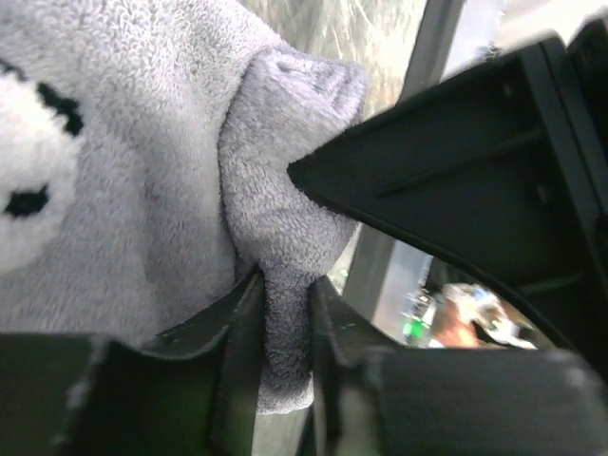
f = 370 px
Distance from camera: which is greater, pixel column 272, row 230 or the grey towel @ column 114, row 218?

Pixel column 272, row 230.

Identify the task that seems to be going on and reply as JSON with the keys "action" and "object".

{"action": "grasping or folding", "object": "grey towel"}

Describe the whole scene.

A close-up view shows a fuzzy grey cloth with a white and black patch on its left side, lying on a pale surface. Black gripper parts reach in from the right and the bottom, with a fold of the cloth by them. Past the edge of the surface, the background is blurry, with a few colourful items at the lower right.

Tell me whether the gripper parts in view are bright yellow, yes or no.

No, they are black.

